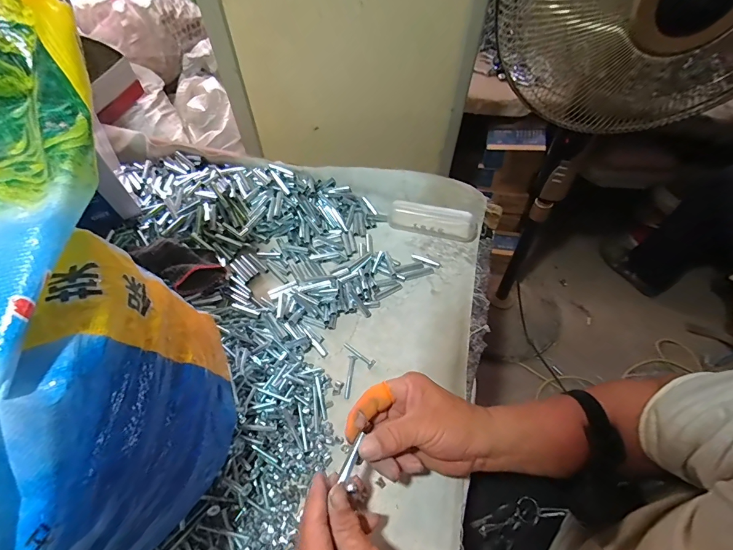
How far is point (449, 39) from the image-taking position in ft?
2.158

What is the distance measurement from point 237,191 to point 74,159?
0.400m

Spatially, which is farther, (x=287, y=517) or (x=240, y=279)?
(x=240, y=279)

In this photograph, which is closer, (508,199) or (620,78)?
(620,78)

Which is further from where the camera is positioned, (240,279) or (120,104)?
(120,104)

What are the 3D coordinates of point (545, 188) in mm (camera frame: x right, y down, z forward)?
(442, -214, 893)

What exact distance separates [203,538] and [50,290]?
300 millimetres

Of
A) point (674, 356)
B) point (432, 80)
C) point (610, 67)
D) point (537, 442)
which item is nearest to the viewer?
point (537, 442)

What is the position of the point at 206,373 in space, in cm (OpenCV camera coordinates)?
(-14.0, 8.6, 31.6)

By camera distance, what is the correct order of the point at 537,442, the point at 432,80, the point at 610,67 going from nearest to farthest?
the point at 537,442 → the point at 610,67 → the point at 432,80

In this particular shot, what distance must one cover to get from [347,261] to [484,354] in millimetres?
780

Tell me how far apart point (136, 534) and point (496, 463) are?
311 millimetres

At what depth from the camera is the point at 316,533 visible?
0.287 metres

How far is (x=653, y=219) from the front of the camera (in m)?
1.411

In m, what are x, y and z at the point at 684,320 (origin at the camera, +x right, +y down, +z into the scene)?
(1.170, 0.169, 1.329)

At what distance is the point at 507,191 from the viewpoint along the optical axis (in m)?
1.296

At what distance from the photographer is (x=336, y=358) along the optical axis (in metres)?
0.490

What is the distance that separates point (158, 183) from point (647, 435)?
0.797 metres

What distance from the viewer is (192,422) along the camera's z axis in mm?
292

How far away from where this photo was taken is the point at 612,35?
0.503 m

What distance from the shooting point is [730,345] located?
1.232 meters

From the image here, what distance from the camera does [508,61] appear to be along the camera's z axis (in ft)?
2.163
